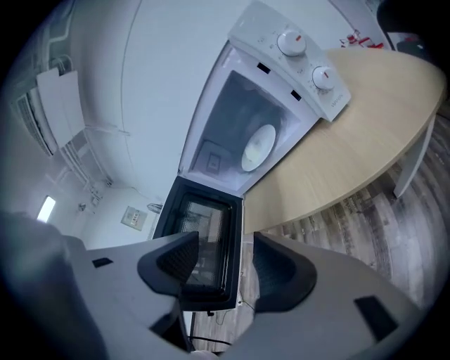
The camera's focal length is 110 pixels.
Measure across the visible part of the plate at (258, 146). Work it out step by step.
Real size ≈ 15.0 cm
Edges: (247, 171), (270, 124)
Size in the image = √((270 − 247)² + (171 − 124)²) = 52 px
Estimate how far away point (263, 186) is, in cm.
30.9
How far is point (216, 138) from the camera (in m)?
0.476
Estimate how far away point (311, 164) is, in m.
0.184
